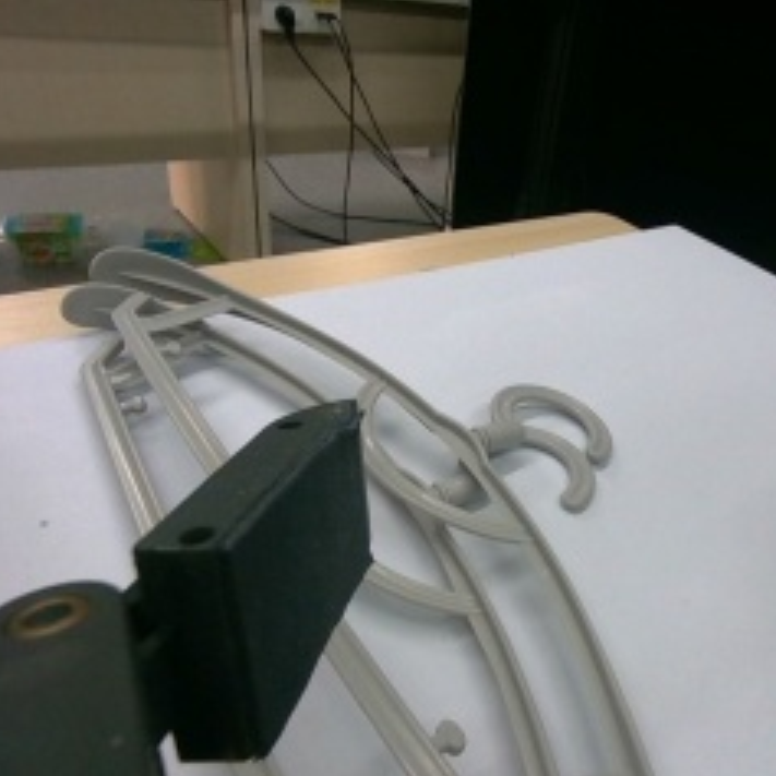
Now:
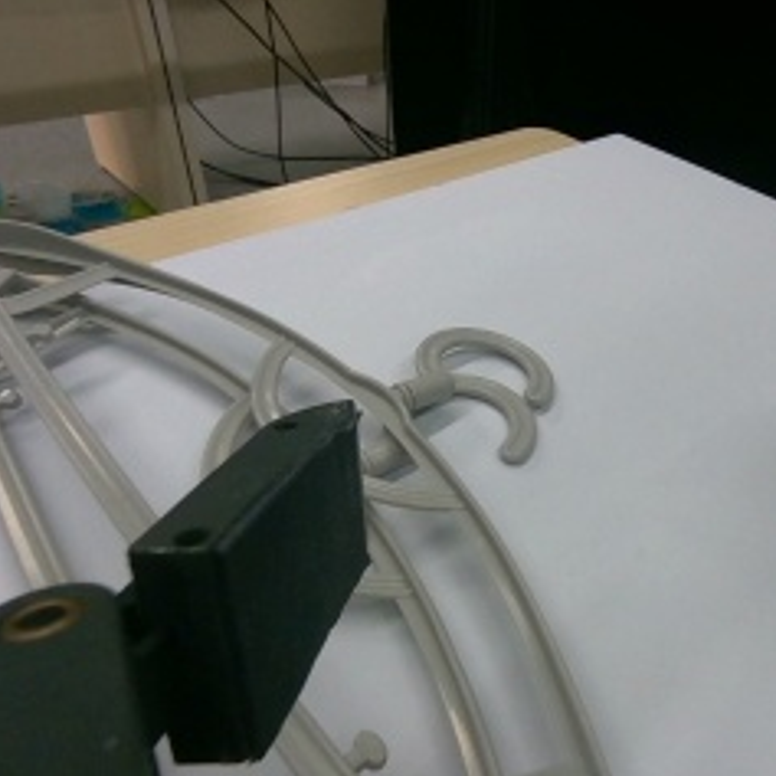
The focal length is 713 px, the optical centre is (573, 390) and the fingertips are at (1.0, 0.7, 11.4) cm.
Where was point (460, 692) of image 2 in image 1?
[523, 704]
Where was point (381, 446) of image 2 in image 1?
[460, 481]
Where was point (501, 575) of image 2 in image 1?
[563, 601]
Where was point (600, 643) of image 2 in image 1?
[650, 673]
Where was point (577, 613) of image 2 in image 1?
[631, 646]
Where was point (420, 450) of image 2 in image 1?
[494, 486]
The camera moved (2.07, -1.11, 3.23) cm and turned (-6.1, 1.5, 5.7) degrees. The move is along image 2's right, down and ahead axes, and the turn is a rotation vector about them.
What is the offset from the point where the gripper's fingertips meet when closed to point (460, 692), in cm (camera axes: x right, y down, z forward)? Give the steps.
In image 1: (523, 704)
Lens distortion: small
Without the rotation = (523, 704) rotated by (6.1, -1.5, -5.7) degrees = (533, 622)
Shift in x = 533 - 460 = 73 px
Pixels from centre = 533 - 573 = -40 px
Depth = (focal length * move right - pixels from centre * move ahead) / shift = (713 * 2.07 - (-40) * 3.23) / 73 = (1475.91 - (-129.2)) / 73 = 1605.11 / 73 = 22.0 cm
Right of the camera = (x - centre x) * depth / focal length = (460 - 573) * 22.0 / 713 = -3.5 cm
Down from the camera = (y - centre y) * depth / focal length = (692 - 390) * 22.0 / 713 = 9.3 cm
From the fingertips = (right, down, depth) - fingertips = (-3.5, 9.3, 22.0) - (1.0, 0.7, 11.4) = (-4.5, 8.6, 10.6) cm
Is that point where the fingertips would close? no
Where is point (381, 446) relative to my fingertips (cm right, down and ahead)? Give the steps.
In image 1: (460, 481)
Lens distortion: small
Without the rotation = (460, 481) rotated by (6.1, -1.5, -5.7) degrees = (448, 417)
Shift in x = 448 - 381 = 67 px
Pixels from centre = 448 - 573 = -125 px
Depth = (focal length * move right - pixels from centre * move ahead) / shift = (713 * 2.07 - (-125) * 3.23) / 67 = (1475.91 - (-403.75)) / 67 = 1879.66 / 67 = 28.1 cm
Right of the camera = (x - centre x) * depth / focal length = (381 - 573) * 28.1 / 713 = -7.6 cm
Down from the camera = (y - centre y) * depth / focal length = (446 - 390) * 28.1 / 713 = 2.2 cm
From the fingertips = (right, down, depth) - fingertips = (-7.6, 2.2, 28.1) - (1.0, 0.7, 11.4) = (-8.6, 1.5, 16.7) cm
Is that point where the fingertips would close? no
